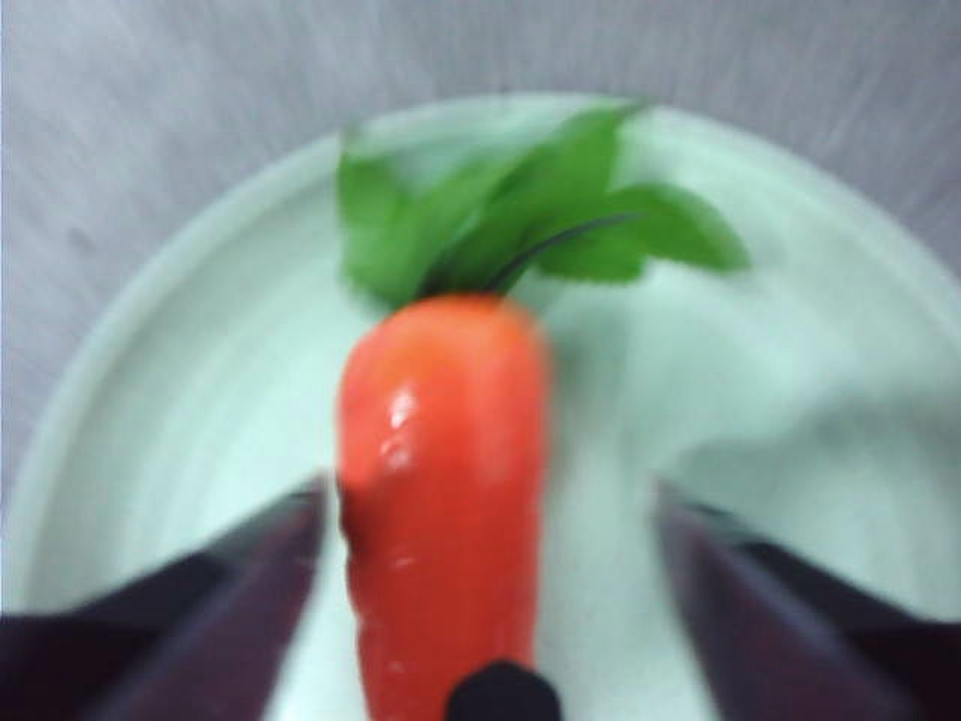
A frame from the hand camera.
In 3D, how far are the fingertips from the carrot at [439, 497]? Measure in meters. 0.024 metres away.
